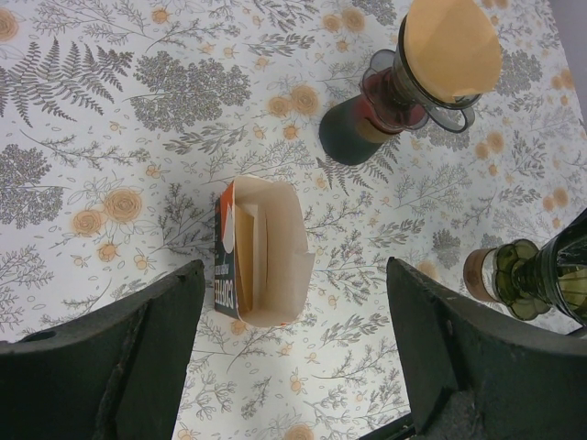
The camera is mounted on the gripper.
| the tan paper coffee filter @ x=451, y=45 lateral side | Right. |
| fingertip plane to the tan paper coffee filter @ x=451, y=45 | 24.5 cm. |
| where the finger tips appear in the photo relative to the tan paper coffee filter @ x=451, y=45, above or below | Below. |
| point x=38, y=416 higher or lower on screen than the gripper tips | Lower. |
